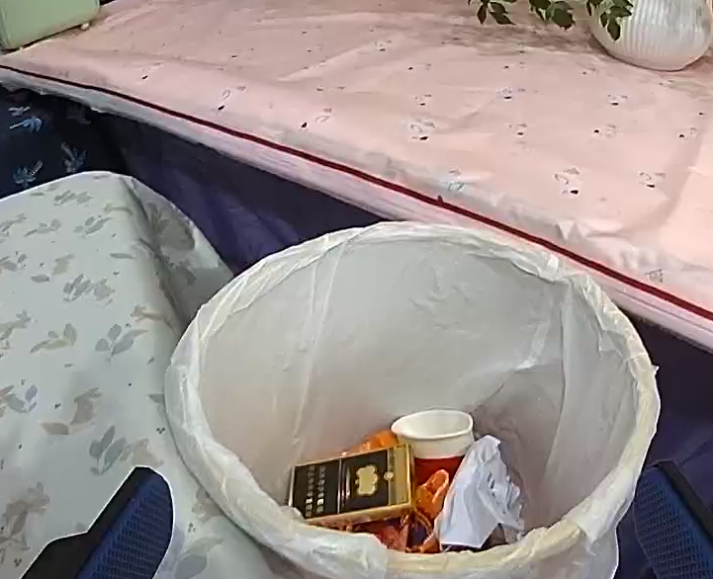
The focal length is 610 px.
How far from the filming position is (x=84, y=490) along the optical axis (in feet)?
0.88

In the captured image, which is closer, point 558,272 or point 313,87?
point 558,272

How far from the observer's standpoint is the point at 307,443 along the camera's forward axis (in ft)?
1.51

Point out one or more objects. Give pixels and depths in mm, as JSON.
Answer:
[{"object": "white plastic bag", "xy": [401, 325], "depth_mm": 445}]

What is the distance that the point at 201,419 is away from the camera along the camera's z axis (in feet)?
0.94

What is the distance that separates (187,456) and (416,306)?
0.21 metres

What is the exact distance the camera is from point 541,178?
412 mm

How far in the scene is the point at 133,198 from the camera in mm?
527

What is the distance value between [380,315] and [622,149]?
0.24 m

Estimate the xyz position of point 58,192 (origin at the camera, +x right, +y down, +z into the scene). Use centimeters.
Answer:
(-27.9, -9.2, 52.2)

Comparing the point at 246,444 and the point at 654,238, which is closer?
the point at 654,238

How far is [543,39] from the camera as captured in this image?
70.1cm

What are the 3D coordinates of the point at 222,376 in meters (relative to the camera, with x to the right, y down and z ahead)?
(-0.077, 0.049, 0.343)

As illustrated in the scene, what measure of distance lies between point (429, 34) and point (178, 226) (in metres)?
0.38

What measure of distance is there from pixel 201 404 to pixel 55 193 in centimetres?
33.6

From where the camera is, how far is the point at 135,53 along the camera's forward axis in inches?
28.84

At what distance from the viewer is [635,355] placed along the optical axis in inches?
12.02
